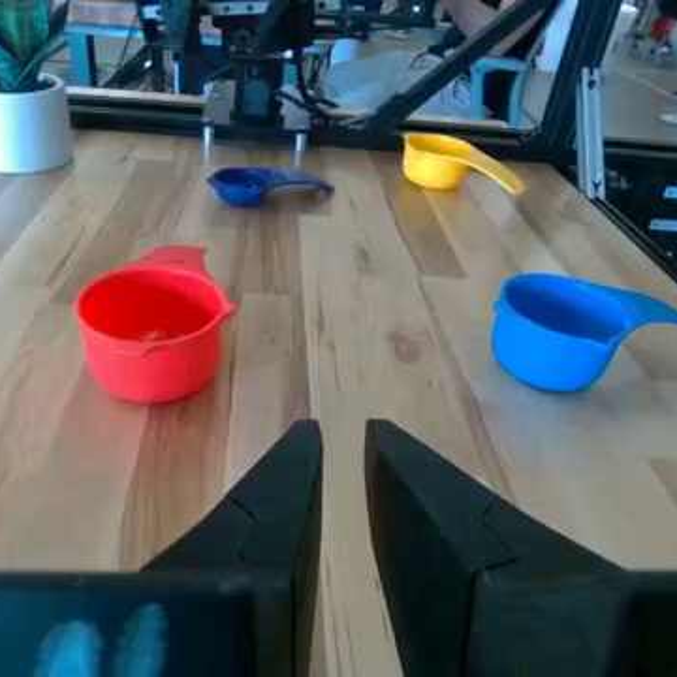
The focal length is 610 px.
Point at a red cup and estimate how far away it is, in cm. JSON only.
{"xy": [153, 309], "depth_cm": 36.4}
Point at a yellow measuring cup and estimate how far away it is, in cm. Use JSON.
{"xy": [437, 157], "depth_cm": 61.8}
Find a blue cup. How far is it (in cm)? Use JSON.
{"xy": [593, 316], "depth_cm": 38.2}
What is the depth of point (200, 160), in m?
0.651
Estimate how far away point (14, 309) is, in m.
0.396
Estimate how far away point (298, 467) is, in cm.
8.4
